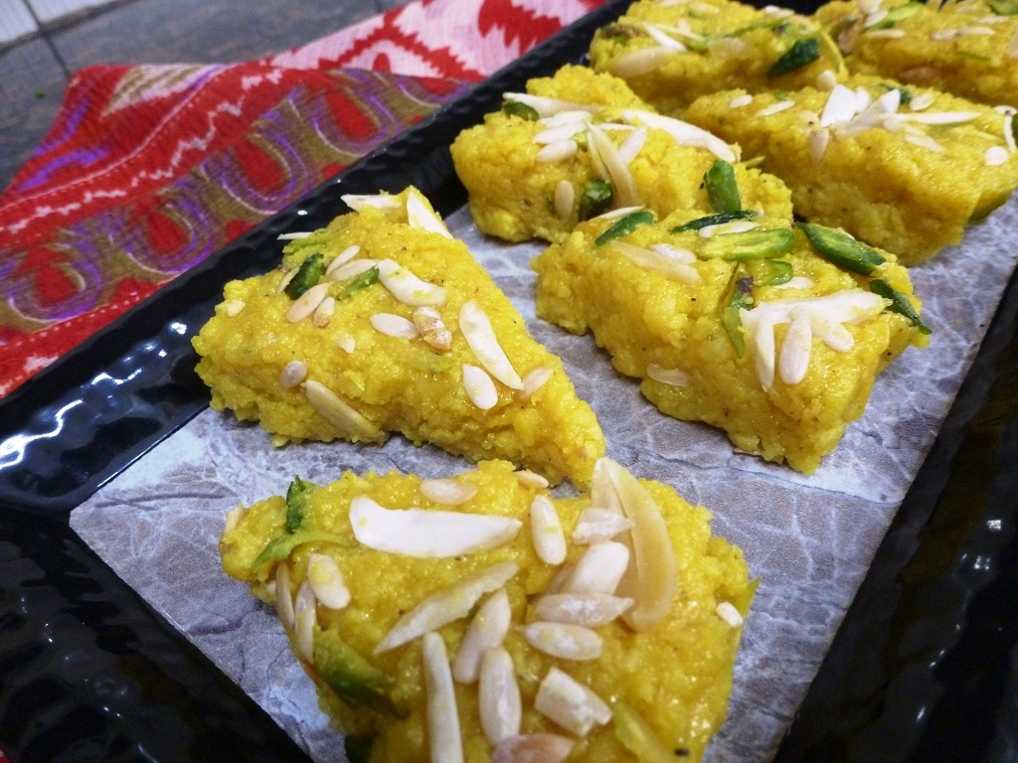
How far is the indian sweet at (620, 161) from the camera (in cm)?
17.6
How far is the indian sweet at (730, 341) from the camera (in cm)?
14.2
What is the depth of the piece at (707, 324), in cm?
14.2
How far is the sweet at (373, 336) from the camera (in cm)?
13.9
